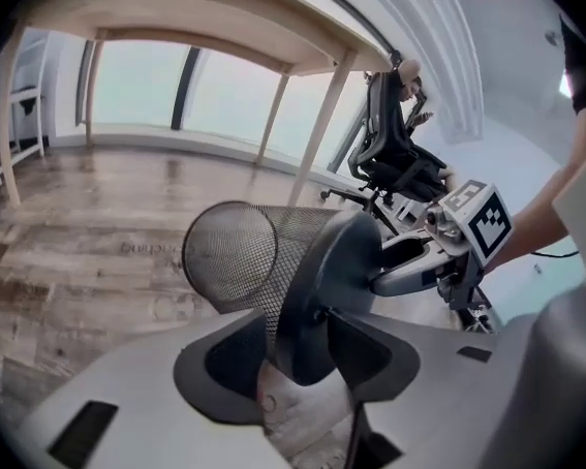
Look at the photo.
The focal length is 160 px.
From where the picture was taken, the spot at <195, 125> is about 1041 millimeters away.
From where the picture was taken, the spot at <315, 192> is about 1221 millimeters away.
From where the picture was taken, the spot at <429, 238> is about 177 millimeters away.
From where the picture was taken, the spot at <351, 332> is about 69 millimeters away.
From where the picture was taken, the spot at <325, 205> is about 1090 millimeters away.
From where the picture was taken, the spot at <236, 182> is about 812 millimeters away.
